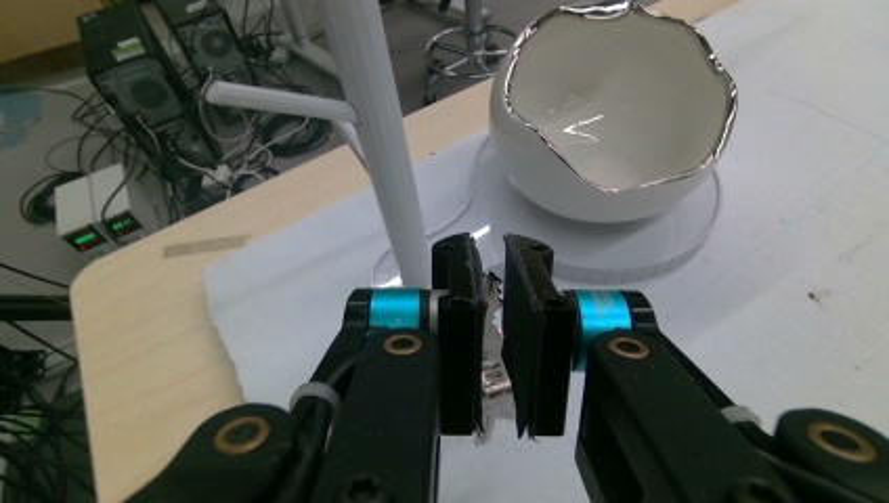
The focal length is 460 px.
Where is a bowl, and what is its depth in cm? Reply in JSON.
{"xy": [615, 93], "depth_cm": 30.8}
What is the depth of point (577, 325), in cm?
8.0
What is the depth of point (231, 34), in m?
1.36
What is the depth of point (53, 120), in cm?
165.8
